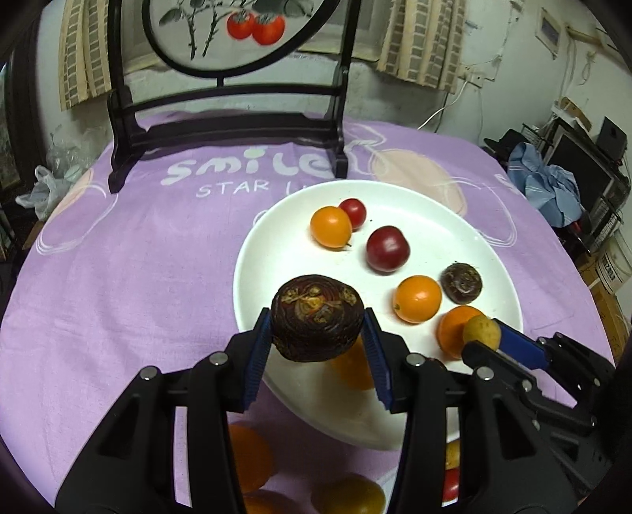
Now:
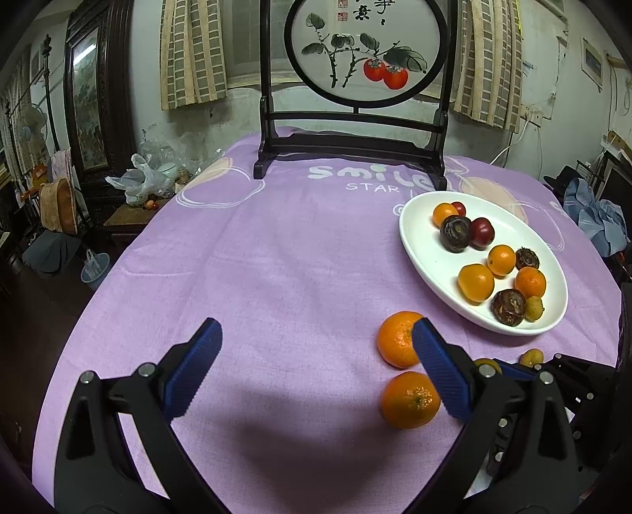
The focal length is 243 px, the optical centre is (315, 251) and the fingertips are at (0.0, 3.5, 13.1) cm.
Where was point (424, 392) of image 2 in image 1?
out of view
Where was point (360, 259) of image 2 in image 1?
[195, 315]
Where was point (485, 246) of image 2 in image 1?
[394, 269]
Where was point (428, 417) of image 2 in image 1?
out of view
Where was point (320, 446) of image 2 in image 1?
out of view
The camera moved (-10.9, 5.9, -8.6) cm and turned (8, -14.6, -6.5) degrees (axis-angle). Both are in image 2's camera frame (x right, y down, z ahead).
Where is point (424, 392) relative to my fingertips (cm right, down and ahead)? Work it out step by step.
Same point in image 1: out of view, so can't triangulate
Depth ≈ 13.0 cm
Right of the camera ≈ 7.2 cm
Down from the camera ≈ 9.4 cm
Offset = (right, down, depth) - fingertips = (7.2, 9.4, 13.0) - (0.0, 3.5, 13.1) = (7.2, 5.9, -0.1) cm
Would closing now pinch that exact spot? no
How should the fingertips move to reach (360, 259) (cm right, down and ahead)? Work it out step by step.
Same point in image 1: (195, 315)
Lens distortion: too large to triangulate
Depth ≈ 26.6 cm
Right of the camera = (x - centre x) * depth / focal length = (360 - 315) * 26.6 / 243 = 4.9 cm
Down from the camera = (y - centre y) * depth / focal length = (259 - 251) * 26.6 / 243 = 0.9 cm
Offset = (right, down, depth) - fingertips = (4.9, 0.9, 26.6) - (0.0, 3.5, 13.1) = (4.9, -2.6, 13.5) cm
Would closing now pinch that exact spot? no
